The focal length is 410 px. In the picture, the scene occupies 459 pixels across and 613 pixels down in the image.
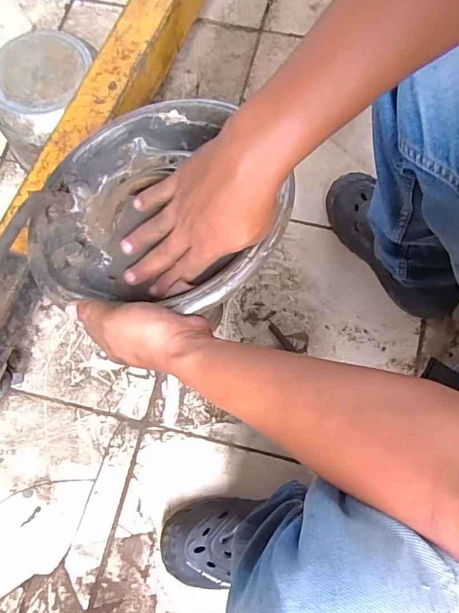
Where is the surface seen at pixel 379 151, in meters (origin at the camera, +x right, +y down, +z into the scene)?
(0.180, -0.176, 0.508)

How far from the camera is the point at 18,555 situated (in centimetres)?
58.8

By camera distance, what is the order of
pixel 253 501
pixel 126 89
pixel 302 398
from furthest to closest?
1. pixel 126 89
2. pixel 253 501
3. pixel 302 398

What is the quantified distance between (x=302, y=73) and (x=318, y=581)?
28.4cm

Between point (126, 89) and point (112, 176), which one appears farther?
point (126, 89)

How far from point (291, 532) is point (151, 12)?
76.2cm

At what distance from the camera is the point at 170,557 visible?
0.531 metres

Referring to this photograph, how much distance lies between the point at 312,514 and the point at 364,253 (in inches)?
21.66

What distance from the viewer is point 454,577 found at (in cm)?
16.8

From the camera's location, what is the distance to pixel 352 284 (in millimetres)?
712

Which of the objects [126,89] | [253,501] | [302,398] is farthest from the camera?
[126,89]

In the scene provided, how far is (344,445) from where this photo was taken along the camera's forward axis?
21.4 cm

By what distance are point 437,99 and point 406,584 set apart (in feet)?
1.190

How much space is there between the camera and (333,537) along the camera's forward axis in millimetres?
191

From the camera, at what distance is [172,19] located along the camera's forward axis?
705 millimetres

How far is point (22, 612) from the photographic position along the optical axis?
564 mm

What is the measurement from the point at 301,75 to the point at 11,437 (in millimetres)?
643

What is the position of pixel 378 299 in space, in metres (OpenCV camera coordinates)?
(0.256, -0.005, 0.697)

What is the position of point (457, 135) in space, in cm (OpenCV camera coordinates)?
(19.3, -13.9, 35.8)

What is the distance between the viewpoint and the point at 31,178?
0.602m

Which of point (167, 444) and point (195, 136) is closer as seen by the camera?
point (195, 136)

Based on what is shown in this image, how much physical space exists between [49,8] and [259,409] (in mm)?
1012

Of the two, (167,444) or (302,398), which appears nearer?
(302,398)
